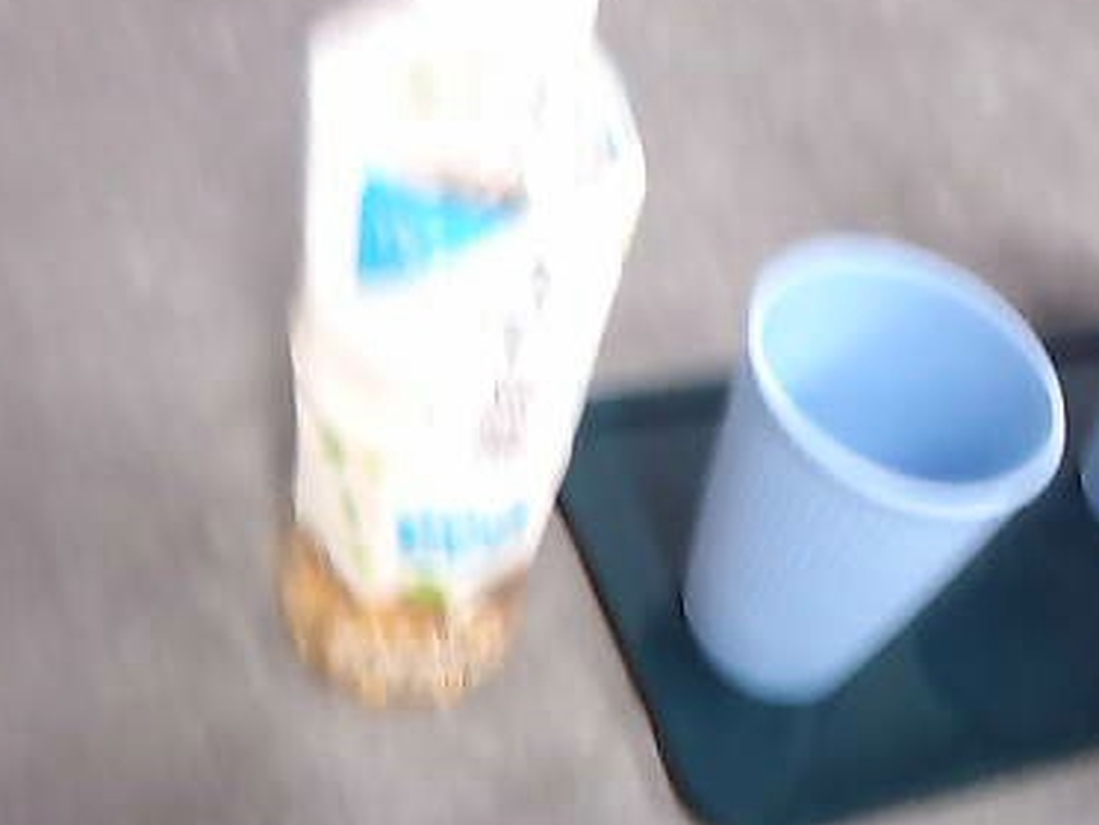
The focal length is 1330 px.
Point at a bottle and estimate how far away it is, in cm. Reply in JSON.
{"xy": [475, 157], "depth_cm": 24.6}
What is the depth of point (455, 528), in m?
0.300
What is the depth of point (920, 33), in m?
0.634
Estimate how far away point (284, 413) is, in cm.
41.1
